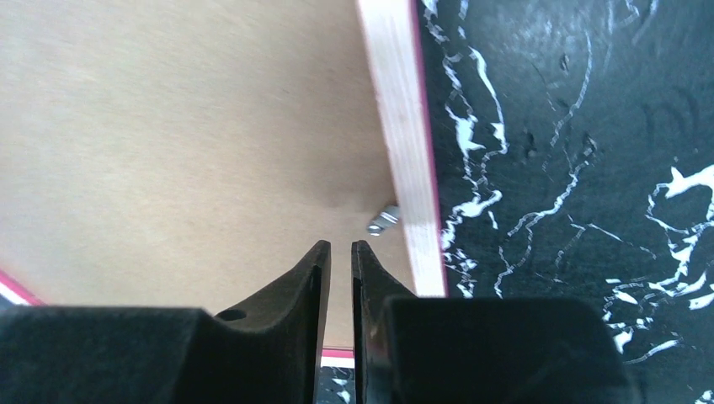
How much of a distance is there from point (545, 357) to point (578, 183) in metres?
0.143

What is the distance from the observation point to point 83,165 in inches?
7.07

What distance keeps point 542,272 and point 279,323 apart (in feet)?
0.547

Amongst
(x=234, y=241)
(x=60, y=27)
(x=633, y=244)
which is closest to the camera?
(x=60, y=27)

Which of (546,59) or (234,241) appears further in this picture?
(234,241)

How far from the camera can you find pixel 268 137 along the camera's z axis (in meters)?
0.155

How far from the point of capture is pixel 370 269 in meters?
0.106

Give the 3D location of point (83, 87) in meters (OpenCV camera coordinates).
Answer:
(-0.116, -0.050, 0.153)

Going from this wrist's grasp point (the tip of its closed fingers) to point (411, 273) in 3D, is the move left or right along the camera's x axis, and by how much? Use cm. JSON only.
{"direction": "right", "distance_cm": 3.7}

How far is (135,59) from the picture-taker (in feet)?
0.462

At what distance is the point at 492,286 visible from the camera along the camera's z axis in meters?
0.202

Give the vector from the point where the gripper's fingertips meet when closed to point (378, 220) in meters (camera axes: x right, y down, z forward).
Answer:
(0.018, -0.011, 0.026)

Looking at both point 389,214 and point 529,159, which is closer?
point 529,159

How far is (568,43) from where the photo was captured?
0.384 ft

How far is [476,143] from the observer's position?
0.481 feet

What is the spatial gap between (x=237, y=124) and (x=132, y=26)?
0.050 metres

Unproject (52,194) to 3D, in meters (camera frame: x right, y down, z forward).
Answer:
(-0.167, -0.006, 0.197)

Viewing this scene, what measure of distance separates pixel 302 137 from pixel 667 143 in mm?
139

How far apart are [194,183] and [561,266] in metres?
0.188

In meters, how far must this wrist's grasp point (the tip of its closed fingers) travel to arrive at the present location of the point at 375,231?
0.036

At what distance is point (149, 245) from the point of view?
0.217 m

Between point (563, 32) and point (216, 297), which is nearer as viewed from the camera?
point (563, 32)

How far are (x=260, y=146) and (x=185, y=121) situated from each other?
0.110 feet

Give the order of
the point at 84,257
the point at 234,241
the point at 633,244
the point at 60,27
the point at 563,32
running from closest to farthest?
the point at 563,32, the point at 60,27, the point at 633,244, the point at 234,241, the point at 84,257

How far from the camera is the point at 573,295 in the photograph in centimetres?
19.6

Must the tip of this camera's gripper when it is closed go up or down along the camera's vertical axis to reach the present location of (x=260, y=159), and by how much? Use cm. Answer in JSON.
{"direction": "up", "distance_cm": 3.8}

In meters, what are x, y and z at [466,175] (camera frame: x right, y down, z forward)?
(0.047, -0.013, 0.157)
